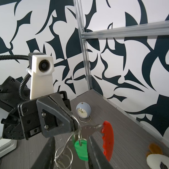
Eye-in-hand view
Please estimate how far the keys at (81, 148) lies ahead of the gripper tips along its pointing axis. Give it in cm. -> 1.1 cm
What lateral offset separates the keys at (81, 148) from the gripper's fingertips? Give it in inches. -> Right 0.5 in
